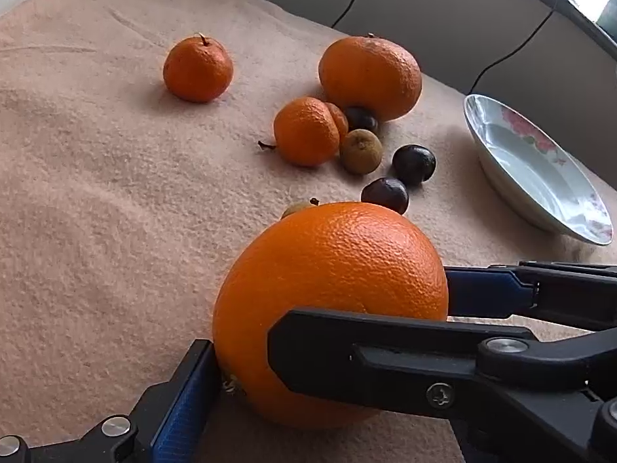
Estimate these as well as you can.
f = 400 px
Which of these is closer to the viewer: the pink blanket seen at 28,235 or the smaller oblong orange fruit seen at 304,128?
The pink blanket
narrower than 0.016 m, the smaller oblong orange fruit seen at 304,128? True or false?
False
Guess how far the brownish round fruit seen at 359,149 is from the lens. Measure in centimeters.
22.0 cm
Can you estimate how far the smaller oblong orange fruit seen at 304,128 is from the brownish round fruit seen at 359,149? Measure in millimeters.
38 mm
